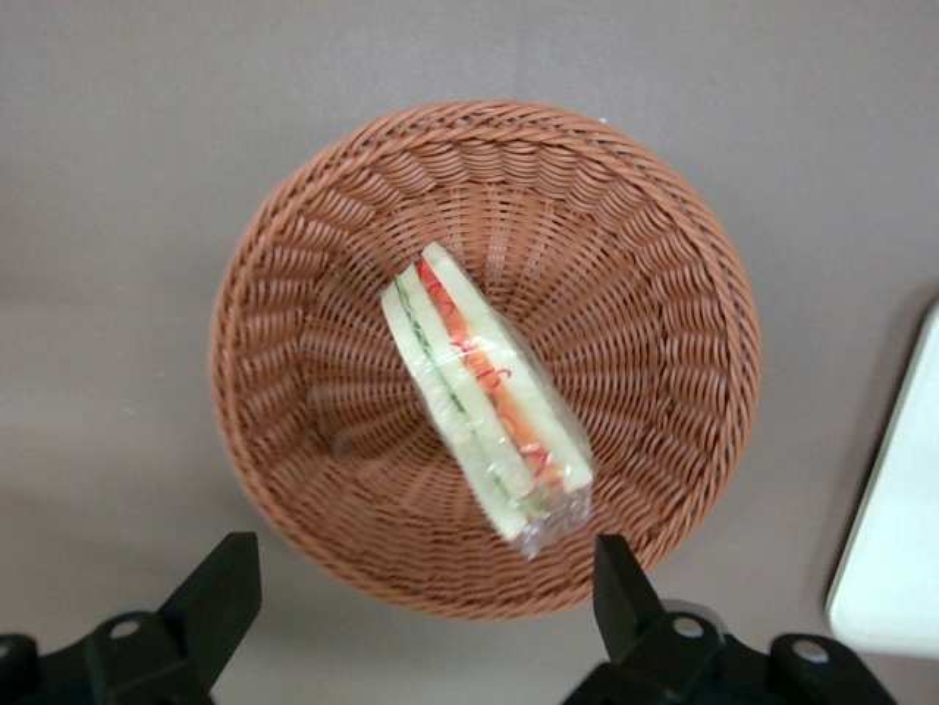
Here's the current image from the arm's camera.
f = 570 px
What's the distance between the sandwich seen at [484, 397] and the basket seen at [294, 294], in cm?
13.2 cm

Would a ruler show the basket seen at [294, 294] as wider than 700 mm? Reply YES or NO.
NO

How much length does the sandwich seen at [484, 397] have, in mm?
158 mm

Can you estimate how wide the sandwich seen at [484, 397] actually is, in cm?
5.6 cm

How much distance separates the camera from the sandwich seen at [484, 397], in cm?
26.2 cm

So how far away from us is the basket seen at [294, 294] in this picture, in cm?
31.9 cm

